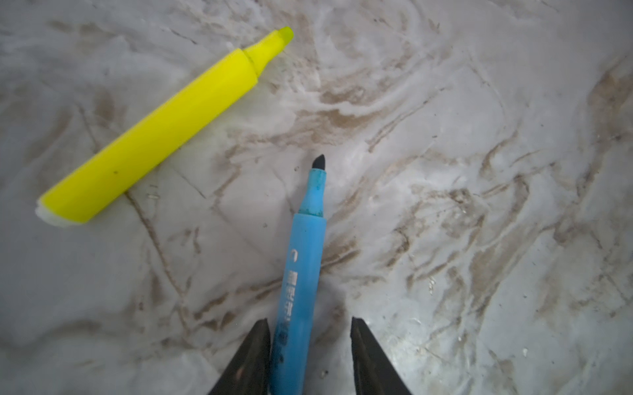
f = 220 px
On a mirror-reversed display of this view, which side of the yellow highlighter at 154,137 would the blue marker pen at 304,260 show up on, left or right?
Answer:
left
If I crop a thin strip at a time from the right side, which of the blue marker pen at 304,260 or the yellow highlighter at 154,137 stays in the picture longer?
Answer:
the yellow highlighter
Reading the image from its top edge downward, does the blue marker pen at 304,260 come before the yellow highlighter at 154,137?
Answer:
no
